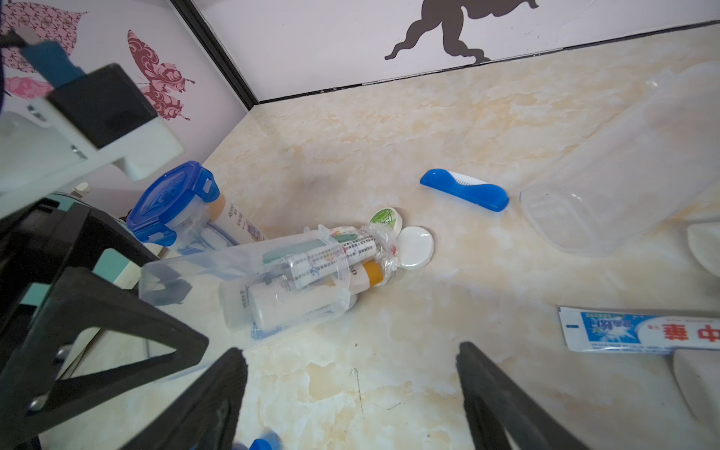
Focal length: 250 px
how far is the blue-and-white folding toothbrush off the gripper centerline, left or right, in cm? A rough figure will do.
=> 13 to the right
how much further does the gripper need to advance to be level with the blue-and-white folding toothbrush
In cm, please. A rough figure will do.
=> 21
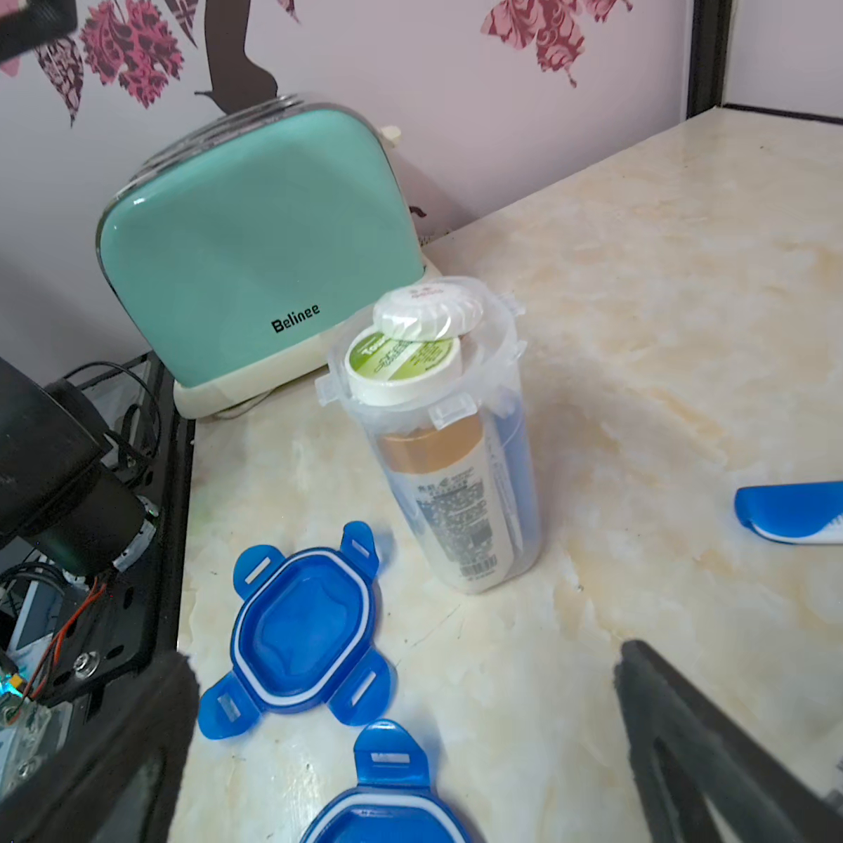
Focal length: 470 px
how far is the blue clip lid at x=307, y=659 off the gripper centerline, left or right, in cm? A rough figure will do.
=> 6 to the left
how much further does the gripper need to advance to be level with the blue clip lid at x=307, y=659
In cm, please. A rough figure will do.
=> 11
